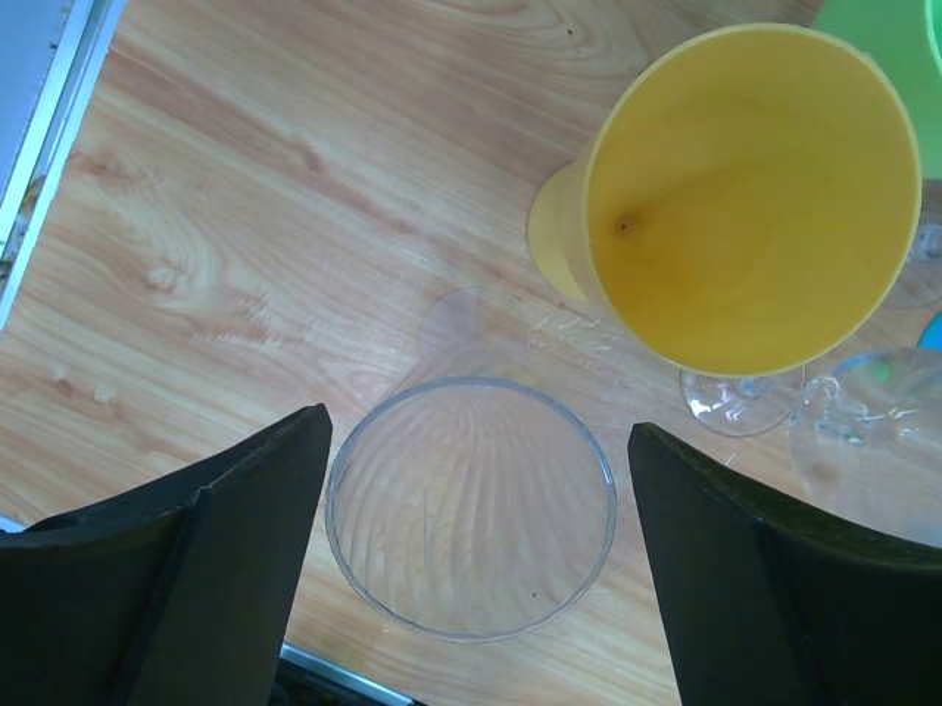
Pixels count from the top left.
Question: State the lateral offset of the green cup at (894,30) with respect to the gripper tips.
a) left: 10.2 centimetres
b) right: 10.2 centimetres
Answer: b

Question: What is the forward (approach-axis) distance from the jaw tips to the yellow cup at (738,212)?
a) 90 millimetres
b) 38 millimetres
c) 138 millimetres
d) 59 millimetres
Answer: a

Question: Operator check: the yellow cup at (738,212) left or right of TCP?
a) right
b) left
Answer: a

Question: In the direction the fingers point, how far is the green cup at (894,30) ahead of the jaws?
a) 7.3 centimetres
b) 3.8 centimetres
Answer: a

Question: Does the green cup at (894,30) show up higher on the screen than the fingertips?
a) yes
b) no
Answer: a

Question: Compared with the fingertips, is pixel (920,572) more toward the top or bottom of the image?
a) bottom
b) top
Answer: a

